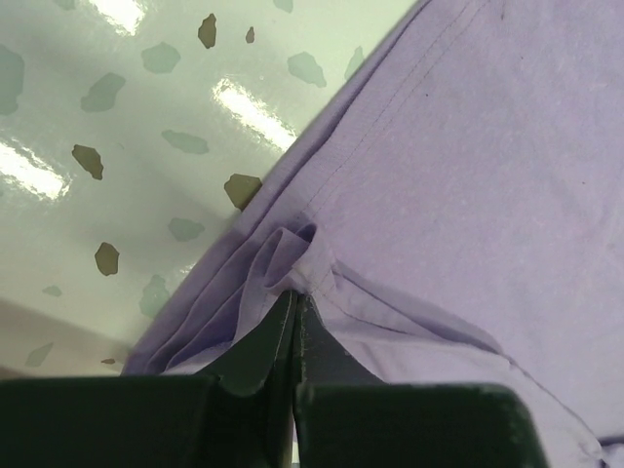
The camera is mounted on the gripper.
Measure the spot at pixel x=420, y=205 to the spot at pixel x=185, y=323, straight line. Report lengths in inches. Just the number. 4.8
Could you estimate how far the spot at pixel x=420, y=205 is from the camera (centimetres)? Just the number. 18.6
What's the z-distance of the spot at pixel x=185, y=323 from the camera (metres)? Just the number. 0.166
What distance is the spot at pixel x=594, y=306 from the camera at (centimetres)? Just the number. 28.1
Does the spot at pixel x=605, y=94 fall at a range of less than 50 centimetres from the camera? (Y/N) Y
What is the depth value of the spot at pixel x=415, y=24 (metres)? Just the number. 0.151
